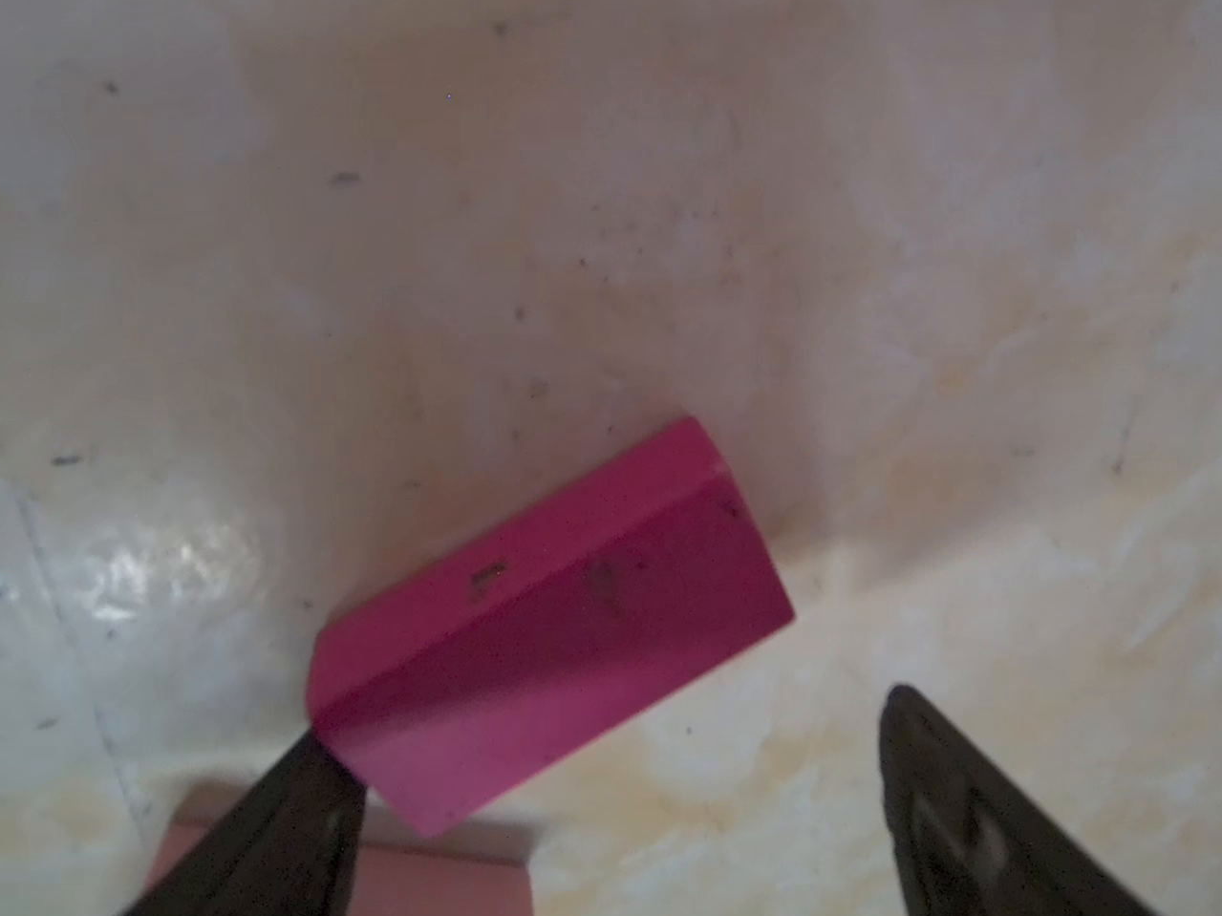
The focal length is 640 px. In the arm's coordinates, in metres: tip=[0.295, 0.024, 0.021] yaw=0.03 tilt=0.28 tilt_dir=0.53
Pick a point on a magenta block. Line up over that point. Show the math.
Magenta block: at (548, 607)
Where the gripper would land: (617, 746)
Error right in the image ≈ -0.010 m
Error up in the image ≈ 0.026 m
Image right, in the arm's axes = (cos(yaw), sin(yaw)) = (cos(0.03), sin(0.03)) = (1.000, 0.030)
Image up, in the arm's axes = (-sin(yaw), cos(yaw)) = (-0.030, 1.000)
Move = error right * image right + error up * image up = -0.010 * (1.000, 0.030) + 0.026 * (-0.030, 1.000) = (-0.011, 0.026) m
Goal = tip + move = (0.295, 0.024) + (-0.011, 0.026) = (0.284, 0.050) m
Distance to move = sqrt((-0.011)^2 + 0.026^2) = 0.028 m
Lined up before the move (within 0.02 m)? 0.028 >= 0.02, so no
